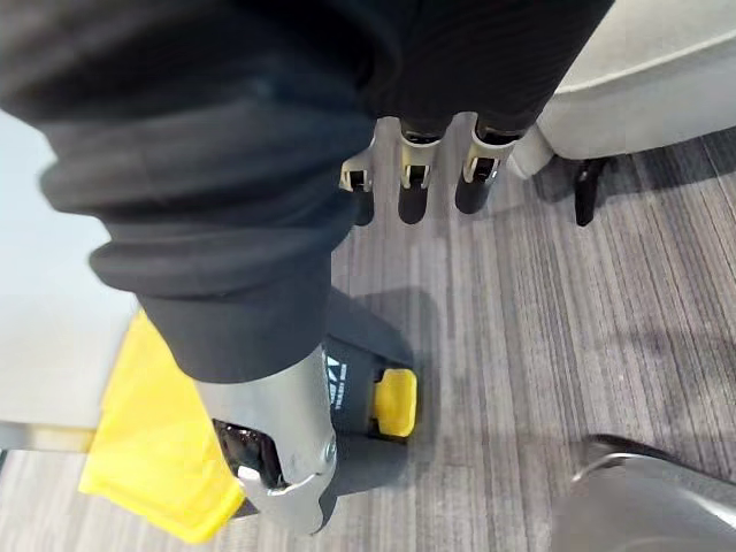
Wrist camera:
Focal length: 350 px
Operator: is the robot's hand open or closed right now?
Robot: it's open, with the thumb well apart from the fingers.
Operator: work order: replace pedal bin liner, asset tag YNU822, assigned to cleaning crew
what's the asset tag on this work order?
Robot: the asset tag is YNU822.
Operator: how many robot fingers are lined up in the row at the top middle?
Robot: three
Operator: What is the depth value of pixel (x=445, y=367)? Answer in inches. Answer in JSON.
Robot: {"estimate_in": 26.1}
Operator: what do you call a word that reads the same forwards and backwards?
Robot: a palindrome
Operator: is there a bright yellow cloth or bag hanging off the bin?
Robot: yes, there is
